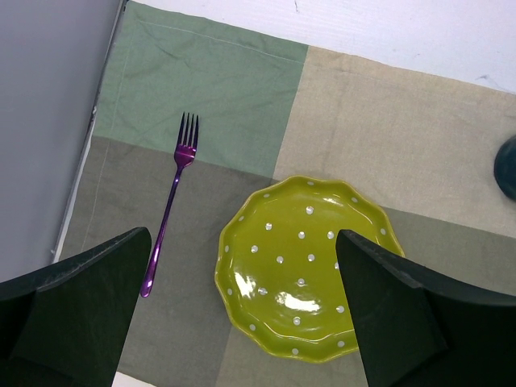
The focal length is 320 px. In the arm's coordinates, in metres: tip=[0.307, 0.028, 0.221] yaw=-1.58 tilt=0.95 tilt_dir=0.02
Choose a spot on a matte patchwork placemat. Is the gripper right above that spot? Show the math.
Matte patchwork placemat: pixel (218, 80)
Going straight down, the gripper lands at: (256, 225)
Error right in the picture: about -0.045 m
Error up in the picture: about 0.164 m
Picture right, in the arm's axes = (cos(yaw), sin(yaw)) = (cos(-1.58), sin(-1.58)) = (-0.009, -1.000)
Picture up, in the arm's axes = (-sin(yaw), cos(yaw)) = (1.000, -0.009)
Move = error right * picture right + error up * picture up = -0.045 * (-0.009, -1.000) + 0.164 * (1.000, -0.009) = (0.164, 0.044) m
Target = tip + move = (0.307, 0.028) + (0.164, 0.044) = (0.471, 0.072) m
Length of the move = sqrt(0.164^2 + 0.044^2) = 0.170 m
Lined up (within 0.02 m)? 0.170 >= 0.02, so no
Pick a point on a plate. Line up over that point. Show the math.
Plate: pixel (301, 273)
Going straight down, the gripper lands at: (256, 225)
Error right in the picture: about 0.048 m
Error up in the picture: about -0.051 m
Picture right, in the arm's axes = (cos(yaw), sin(yaw)) = (cos(-1.58), sin(-1.58)) = (-0.009, -1.000)
Picture up, in the arm's axes = (-sin(yaw), cos(yaw)) = (1.000, -0.009)
Move = error right * picture right + error up * picture up = 0.048 * (-0.009, -1.000) + (-0.051) * (1.000, -0.009) = (-0.051, -0.048) m
Target = tip + move = (0.307, 0.028) + (-0.051, -0.048) = (0.256, -0.020) m
Length of the move = sqrt((-0.051)^2 + (-0.048)^2) = 0.070 m
Lined up before moving (within 0.02 m)? 0.070 >= 0.02, so no
